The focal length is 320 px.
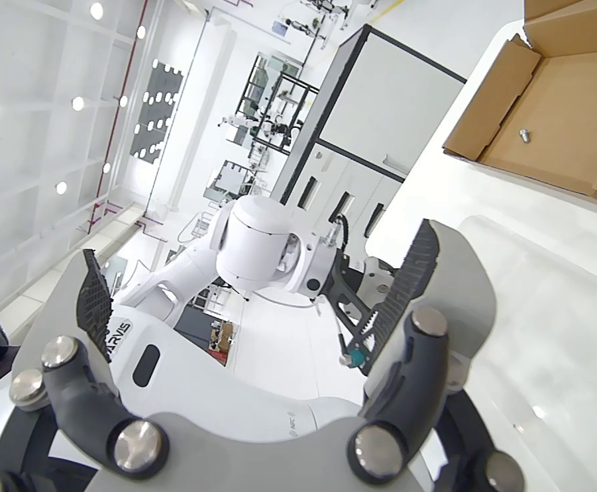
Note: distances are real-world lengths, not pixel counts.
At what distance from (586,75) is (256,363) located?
4.29 metres

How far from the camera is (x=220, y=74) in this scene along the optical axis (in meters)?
5.37

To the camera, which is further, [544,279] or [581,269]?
[544,279]

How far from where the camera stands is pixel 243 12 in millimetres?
5081

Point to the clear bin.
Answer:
[556,357]

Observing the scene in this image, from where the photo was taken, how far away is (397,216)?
82.0 cm

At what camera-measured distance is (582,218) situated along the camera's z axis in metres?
0.40

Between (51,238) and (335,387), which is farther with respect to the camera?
(51,238)

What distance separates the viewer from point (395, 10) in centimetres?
414.5

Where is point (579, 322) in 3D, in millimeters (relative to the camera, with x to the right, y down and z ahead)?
(301, 84, 357)

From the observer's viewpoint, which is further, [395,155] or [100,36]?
[100,36]

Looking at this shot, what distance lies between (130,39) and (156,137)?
160.0 cm

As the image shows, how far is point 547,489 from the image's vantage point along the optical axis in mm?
320

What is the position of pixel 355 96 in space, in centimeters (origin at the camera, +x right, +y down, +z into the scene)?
(18.1, -49.3, 105.9)

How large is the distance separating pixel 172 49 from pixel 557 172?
634.0 cm

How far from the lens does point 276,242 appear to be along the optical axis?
0.35 meters

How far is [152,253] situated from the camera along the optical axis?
5892mm

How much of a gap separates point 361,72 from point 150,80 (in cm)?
557.9
